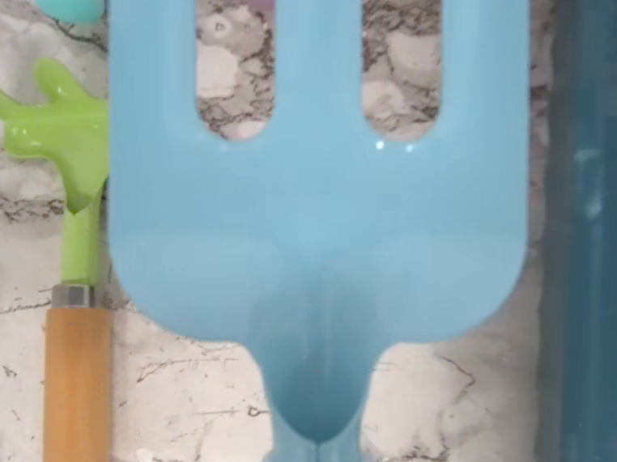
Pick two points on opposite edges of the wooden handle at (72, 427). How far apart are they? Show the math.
Physical span ≈ 2.2 cm
Edges: (43, 427), (109, 429)
Apparent span = √((109 − 43)² + (429 − 427)²) = 66 px
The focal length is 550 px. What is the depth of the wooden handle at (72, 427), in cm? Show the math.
Depth = focal length × physical span ÷ apparent span = 550 × 2.2 ÷ 66 = 18.3 cm
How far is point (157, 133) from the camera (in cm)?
8.2
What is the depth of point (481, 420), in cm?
20.1
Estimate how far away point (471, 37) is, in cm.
8.4
